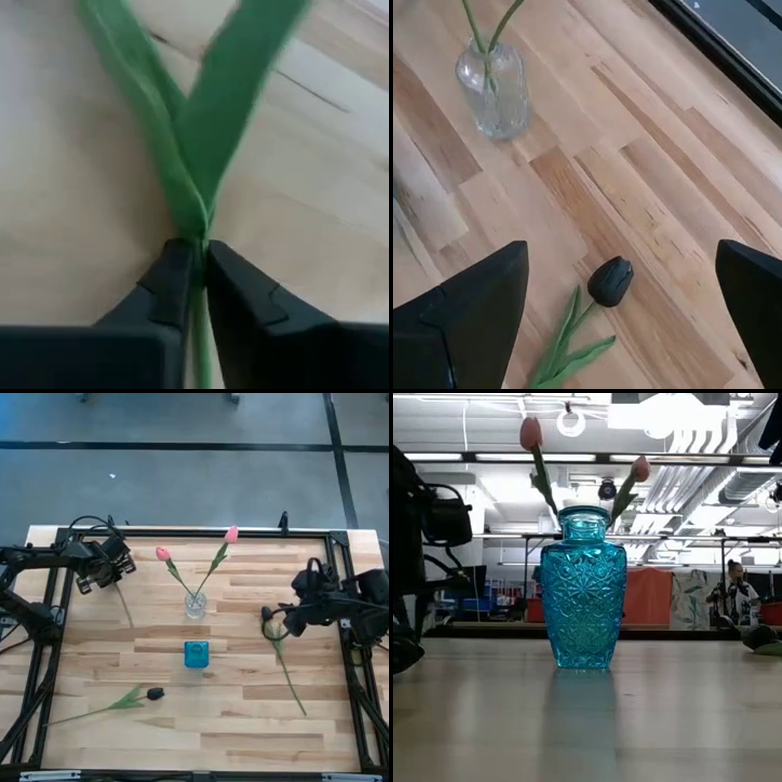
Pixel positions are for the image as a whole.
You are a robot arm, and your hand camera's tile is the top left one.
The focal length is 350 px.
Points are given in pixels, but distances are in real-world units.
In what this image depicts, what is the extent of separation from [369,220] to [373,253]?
0.01 m

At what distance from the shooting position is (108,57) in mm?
87

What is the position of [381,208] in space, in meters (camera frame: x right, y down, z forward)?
(0.057, 0.004, 0.111)

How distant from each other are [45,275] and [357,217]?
0.09m

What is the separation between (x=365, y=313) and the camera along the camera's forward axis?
11.6 centimetres

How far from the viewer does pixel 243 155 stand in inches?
3.91

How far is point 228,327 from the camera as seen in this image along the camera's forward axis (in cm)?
7.8

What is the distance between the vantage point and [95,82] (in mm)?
88

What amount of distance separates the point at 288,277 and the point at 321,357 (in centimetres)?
6.7

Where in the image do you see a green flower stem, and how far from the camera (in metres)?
[145,108], 0.091 metres

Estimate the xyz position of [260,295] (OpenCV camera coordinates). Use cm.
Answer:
(1.3, 2.0, 7.1)

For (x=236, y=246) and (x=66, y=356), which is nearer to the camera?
(x=66, y=356)

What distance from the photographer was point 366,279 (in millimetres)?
114

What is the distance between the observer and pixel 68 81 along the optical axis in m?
0.09

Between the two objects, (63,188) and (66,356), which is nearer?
(66,356)

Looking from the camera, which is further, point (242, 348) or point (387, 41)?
point (387, 41)

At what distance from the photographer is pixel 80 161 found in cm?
9.0

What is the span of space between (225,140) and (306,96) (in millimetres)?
26
